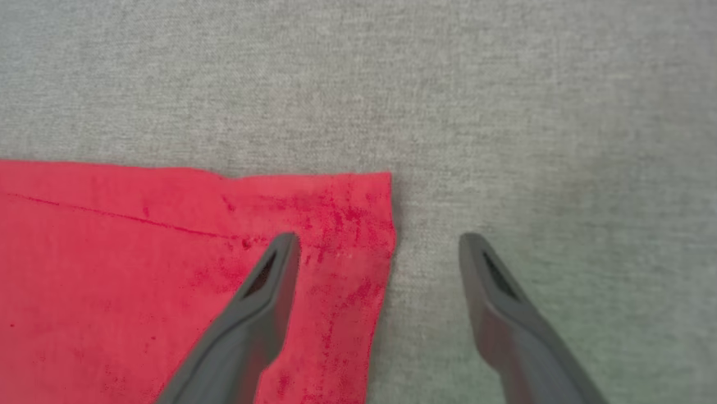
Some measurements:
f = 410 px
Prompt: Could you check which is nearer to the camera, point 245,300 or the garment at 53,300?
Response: point 245,300

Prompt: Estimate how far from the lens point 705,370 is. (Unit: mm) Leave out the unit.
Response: 95

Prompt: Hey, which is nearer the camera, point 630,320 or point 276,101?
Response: point 630,320

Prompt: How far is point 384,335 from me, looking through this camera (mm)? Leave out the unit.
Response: 117

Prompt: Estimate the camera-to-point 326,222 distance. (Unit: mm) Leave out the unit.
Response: 126

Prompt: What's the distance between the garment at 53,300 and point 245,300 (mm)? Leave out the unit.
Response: 112

